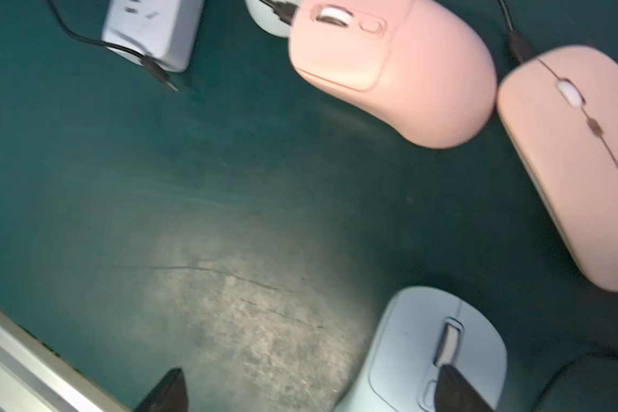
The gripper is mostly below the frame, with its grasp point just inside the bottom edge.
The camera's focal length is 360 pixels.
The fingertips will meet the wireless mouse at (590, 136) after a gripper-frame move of 13.4 centimetres right, 3.5 centimetres up and 10.1 centimetres forward.
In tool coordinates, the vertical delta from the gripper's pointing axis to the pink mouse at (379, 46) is 7.0 centimetres up.
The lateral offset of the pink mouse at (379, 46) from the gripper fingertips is 3.6 centimetres right.
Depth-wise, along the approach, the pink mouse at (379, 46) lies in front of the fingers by 12.3 centimetres.
